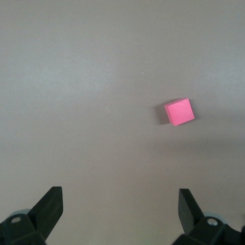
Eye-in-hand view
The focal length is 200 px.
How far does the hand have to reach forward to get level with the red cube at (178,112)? The red cube at (178,112) is 38.3cm ahead.
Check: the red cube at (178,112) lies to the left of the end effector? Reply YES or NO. NO
